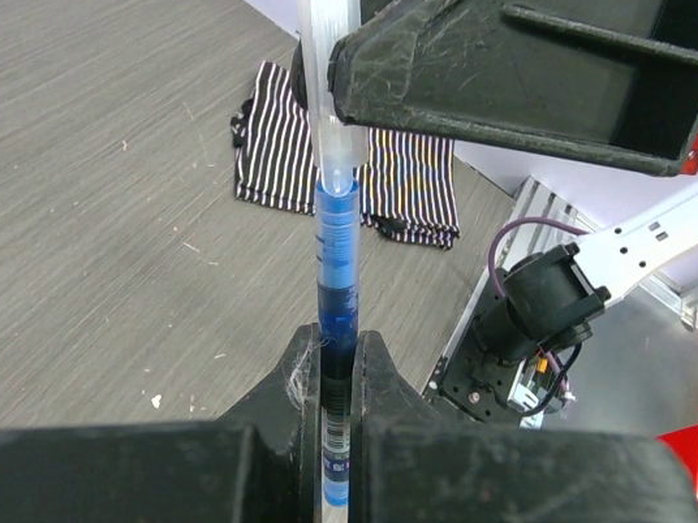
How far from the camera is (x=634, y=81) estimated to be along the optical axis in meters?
0.11

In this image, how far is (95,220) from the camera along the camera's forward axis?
0.47 metres

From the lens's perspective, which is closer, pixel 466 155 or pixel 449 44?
pixel 449 44

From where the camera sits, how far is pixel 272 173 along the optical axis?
22.47 inches

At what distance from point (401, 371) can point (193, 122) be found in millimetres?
357

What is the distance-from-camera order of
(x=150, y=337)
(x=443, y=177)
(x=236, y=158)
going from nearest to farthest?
(x=150, y=337)
(x=236, y=158)
(x=443, y=177)

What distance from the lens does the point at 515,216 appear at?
0.71 m

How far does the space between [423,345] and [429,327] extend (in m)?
0.02

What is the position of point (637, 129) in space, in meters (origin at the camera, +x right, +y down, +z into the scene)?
(0.065, -0.030, 0.116)

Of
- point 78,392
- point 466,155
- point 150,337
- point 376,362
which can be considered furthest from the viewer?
point 466,155

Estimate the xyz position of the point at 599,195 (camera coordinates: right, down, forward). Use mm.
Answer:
(362, -94, 743)

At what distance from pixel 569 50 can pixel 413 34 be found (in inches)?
1.49

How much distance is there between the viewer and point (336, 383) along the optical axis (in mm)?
132

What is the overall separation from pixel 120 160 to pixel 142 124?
0.06 m

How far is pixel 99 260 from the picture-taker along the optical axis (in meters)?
0.45

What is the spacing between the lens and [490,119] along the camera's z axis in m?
0.10

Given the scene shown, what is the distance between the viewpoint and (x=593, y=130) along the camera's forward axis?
115mm

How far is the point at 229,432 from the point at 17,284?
458 millimetres

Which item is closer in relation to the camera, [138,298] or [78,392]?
[78,392]

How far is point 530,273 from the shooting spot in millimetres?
459

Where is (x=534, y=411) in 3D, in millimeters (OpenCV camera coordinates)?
(192, 156, 524)

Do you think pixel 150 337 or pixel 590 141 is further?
pixel 150 337

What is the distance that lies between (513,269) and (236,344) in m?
0.27
